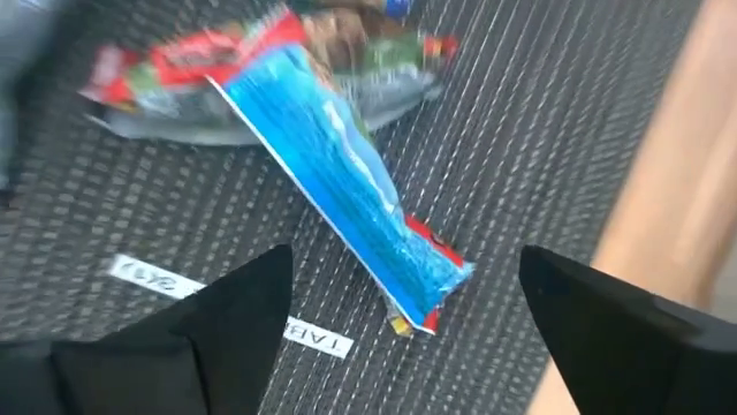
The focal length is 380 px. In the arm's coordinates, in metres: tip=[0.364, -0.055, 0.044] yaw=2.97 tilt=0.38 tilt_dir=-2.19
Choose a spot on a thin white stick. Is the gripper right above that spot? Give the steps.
Thin white stick: at (318, 337)
Going straight down, the gripper lands at: (381, 255)
Error right in the image: about -0.021 m
Error up in the image: about -0.041 m
Image right, in the arm's axes = (cos(yaw), sin(yaw)) = (cos(2.97), sin(2.97)) = (-0.985, 0.171)
Image up, in the arm's axes = (-sin(yaw), cos(yaw)) = (-0.171, -0.985)
Move = error right * image right + error up * image up = -0.021 * (-0.985, 0.171) + (-0.041) * (-0.171, -0.985) = (0.028, 0.037) m
Goal = tip + move = (0.364, -0.055) + (0.028, 0.037) = (0.392, -0.018) m
Distance to move = sqrt(0.028^2 + 0.037^2) = 0.046 m
Lined up (within 0.02 m)? 0.046 >= 0.02, so no
